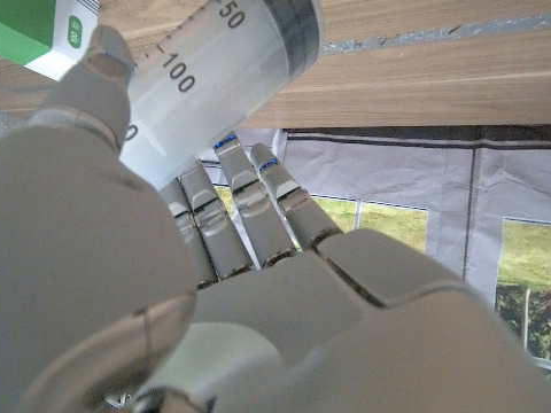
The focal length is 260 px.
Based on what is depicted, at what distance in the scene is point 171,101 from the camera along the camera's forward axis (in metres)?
0.106

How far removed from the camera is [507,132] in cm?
50.7

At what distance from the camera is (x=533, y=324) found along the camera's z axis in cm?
46.3

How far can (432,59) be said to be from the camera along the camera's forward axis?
32.8 cm

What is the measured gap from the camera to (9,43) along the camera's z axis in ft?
0.580

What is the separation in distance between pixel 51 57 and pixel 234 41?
207 millimetres

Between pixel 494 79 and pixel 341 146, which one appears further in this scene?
pixel 341 146

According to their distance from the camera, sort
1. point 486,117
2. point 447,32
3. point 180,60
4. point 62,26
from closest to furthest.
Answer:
point 180,60 < point 62,26 < point 447,32 < point 486,117

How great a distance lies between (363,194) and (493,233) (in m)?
0.201

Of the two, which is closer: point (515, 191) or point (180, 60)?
point (180, 60)

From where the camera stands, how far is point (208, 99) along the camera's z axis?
0.111m

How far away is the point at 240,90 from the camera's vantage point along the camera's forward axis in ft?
0.382

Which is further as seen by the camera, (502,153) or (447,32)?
(502,153)

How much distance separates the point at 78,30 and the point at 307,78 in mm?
276

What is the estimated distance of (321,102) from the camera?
44.9cm

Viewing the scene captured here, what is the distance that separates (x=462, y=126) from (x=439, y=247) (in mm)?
202

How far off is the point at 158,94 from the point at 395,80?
0.356m

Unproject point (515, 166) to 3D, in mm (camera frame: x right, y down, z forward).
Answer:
(387, -59, 496)

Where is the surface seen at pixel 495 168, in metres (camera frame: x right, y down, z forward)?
(0.362, -0.058, 0.502)

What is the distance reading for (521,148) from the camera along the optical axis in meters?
0.500

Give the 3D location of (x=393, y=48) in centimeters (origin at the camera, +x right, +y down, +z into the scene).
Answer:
(12.4, -15.8, 31.0)

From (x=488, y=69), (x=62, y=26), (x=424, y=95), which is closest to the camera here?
(x=62, y=26)

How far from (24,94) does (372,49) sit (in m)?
0.645
